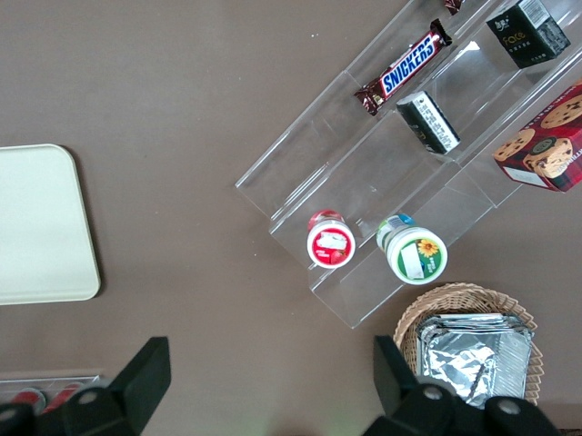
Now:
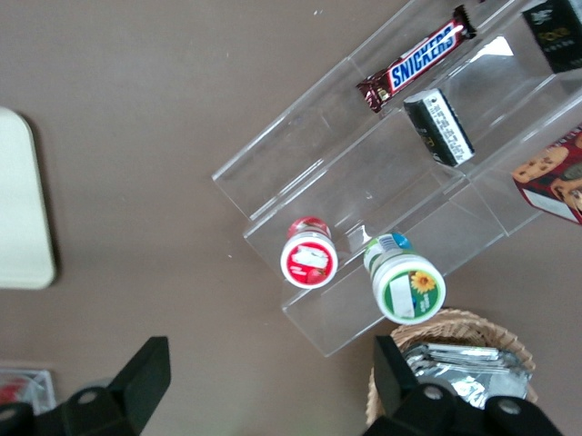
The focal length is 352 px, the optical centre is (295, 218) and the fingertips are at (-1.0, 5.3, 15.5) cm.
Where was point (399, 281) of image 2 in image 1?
[408, 248]
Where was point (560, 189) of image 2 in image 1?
[530, 162]
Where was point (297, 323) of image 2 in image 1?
[325, 302]
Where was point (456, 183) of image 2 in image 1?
[447, 168]
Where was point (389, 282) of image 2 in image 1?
[400, 250]
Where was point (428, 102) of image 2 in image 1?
[417, 102]
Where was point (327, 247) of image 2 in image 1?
[345, 231]
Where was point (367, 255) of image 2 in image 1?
[379, 235]
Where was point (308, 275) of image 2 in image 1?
[331, 257]
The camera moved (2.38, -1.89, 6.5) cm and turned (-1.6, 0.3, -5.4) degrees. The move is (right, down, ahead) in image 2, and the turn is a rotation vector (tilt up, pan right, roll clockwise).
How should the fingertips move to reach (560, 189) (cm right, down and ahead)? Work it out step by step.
Same point in image 1: (530, 162)
Lens distortion: small
With the camera's turn undone = (530, 162) rotated by (1.6, -0.3, 5.4) degrees = (533, 174)
Parallax in x = 533 - 560 = -27 px
Pixels from centre = 533 - 295 = 238 px
Depth = (focal length * move right - pixels from centre * move ahead) / parallax = (352 * 2.38 - 238 * 6.5) / (-27) = (837.76 - 1547) / (-27) = -709.24 / (-27) = 26.3 cm
Right of the camera: about 20.1 cm
Down from the camera: about -2.2 cm
From the fingertips = (right, down, depth) - fingertips = (20.1, -2.2, 26.3) - (-1.0, 5.3, 15.5) = (21.1, -7.5, 10.8) cm
Between the fingers? no
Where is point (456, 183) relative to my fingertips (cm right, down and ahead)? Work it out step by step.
Same point in image 1: (447, 168)
Lens distortion: small, but the parallax is too slight for a reliable depth
Estimated depth: about 33.9 cm
Right of the camera: about 15.7 cm
Down from the camera: about -3.4 cm
From the fingertips = (right, down, depth) - fingertips = (15.7, -3.4, 33.9) - (-1.0, 5.3, 15.5) = (16.7, -8.7, 18.4) cm
Between the fingers? no
